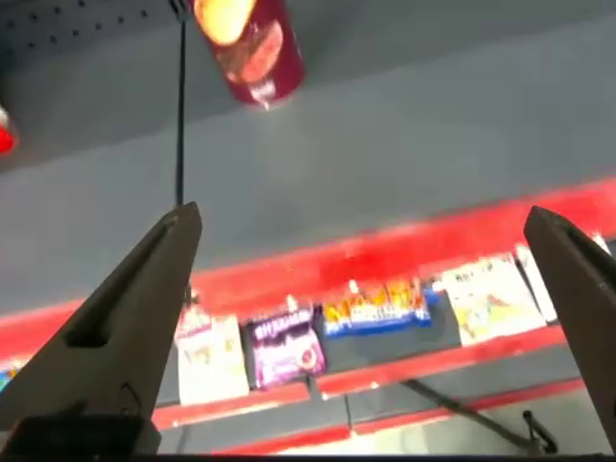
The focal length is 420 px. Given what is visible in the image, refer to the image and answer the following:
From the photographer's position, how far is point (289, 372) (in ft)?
2.062

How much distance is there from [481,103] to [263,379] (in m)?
0.500

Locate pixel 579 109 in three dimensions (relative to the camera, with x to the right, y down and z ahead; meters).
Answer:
(0.185, -0.083, 0.275)

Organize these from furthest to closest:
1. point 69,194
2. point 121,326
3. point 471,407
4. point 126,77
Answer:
1. point 471,407
2. point 126,77
3. point 69,194
4. point 121,326

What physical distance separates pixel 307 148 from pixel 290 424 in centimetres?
85.4

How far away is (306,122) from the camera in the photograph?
325 millimetres

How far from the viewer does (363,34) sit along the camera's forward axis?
1.185ft

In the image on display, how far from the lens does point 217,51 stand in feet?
1.024

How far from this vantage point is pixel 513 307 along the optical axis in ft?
1.952

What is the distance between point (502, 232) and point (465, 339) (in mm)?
390

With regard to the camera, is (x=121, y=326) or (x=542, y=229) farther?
(x=542, y=229)

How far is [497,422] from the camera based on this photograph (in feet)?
3.136

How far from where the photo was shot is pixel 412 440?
38.30 inches

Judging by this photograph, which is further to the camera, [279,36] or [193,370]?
[193,370]

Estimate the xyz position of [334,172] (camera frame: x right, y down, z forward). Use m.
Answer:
(0.019, -0.040, 0.294)

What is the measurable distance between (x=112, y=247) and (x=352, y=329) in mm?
404

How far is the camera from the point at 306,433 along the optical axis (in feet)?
3.205

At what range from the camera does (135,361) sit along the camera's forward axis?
0.088 meters

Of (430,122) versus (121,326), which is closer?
(121,326)

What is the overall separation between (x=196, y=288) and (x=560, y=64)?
0.306 meters

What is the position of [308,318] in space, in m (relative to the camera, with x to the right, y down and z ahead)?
(0.002, 0.138, 0.655)

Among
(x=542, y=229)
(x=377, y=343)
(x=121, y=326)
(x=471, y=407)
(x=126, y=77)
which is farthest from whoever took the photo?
(x=471, y=407)

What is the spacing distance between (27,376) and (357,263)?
0.217 metres
